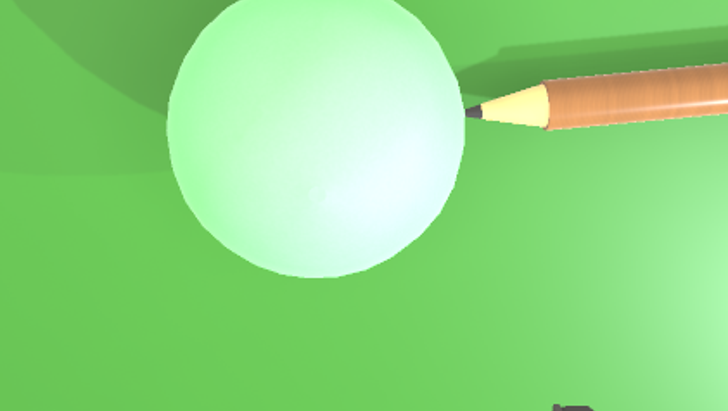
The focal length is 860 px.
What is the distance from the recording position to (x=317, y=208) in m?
0.168

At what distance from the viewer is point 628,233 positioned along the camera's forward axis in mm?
252

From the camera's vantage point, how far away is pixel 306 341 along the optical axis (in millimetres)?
263

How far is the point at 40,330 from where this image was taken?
0.839ft

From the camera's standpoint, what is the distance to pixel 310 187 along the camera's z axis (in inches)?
6.53

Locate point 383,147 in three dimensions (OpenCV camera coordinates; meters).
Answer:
(0.004, -0.011, 0.167)

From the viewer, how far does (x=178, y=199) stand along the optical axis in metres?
0.239

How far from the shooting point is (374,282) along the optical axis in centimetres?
25.4

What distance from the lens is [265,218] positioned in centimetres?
17.1

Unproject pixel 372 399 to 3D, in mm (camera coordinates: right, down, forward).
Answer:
(3, 62, 274)

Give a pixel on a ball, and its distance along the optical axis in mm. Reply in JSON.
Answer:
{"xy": [315, 128], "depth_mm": 163}
